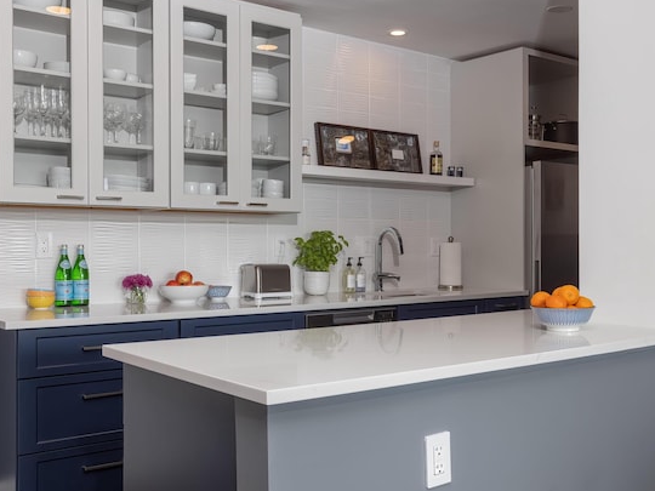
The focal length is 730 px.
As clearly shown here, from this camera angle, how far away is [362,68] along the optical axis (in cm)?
446

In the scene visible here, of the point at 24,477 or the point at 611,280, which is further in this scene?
the point at 24,477

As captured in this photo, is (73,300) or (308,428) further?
(73,300)

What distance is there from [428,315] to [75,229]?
73.9 inches

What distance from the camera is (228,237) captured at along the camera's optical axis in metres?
3.91

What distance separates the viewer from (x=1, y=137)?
2943mm

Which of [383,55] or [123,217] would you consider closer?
[123,217]

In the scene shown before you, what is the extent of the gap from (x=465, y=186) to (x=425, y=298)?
1110 mm

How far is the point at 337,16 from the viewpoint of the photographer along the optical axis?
3.99m

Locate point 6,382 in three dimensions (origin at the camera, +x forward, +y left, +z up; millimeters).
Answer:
(2771, 1219, -521)

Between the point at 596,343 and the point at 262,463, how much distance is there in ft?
3.24

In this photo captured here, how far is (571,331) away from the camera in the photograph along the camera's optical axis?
2070 mm

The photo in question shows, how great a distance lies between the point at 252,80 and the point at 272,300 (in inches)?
43.9

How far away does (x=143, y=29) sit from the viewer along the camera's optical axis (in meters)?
3.34

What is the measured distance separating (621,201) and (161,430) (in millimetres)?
1506

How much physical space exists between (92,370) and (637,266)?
2.01 metres

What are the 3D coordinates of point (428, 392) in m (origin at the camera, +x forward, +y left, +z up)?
(1.59, -0.22, -0.32)

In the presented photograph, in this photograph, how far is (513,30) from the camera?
426 cm

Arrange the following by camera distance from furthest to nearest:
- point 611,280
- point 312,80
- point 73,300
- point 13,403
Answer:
point 312,80 > point 73,300 > point 13,403 > point 611,280

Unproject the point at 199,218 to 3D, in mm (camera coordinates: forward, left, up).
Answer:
(3808, 667, 139)

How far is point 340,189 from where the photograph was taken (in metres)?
4.38

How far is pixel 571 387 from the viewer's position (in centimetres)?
190

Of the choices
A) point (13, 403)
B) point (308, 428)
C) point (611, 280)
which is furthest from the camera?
point (13, 403)
